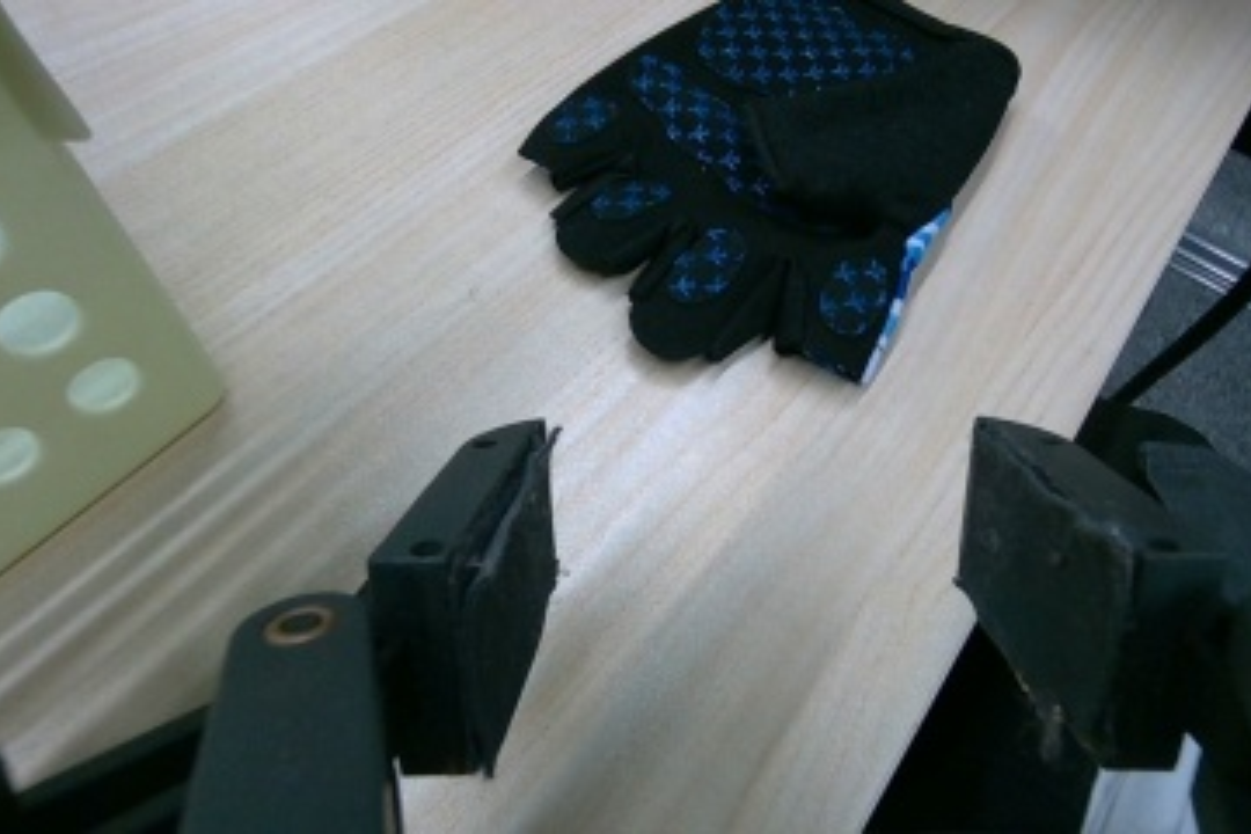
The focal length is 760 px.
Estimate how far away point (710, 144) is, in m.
0.169
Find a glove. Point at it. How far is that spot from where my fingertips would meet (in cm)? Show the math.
Where the fingertips would meet: pixel (770, 460), depth: about 11.2 cm
Glove: pixel (766, 147), depth: about 16.2 cm
Forward = object depth - fingertip depth = 16.2 - 11.2 = 5.0 cm
Right of the fingertips: about 0.4 cm
Down from the fingertips: about -6.4 cm
Distance = sqrt(forward^2 + right^2 + down^2) = sqrt(5.0^2 + 0.4^2 + (-6.4)^2) = 8.1 cm
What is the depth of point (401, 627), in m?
0.067
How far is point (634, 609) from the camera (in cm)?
12.2
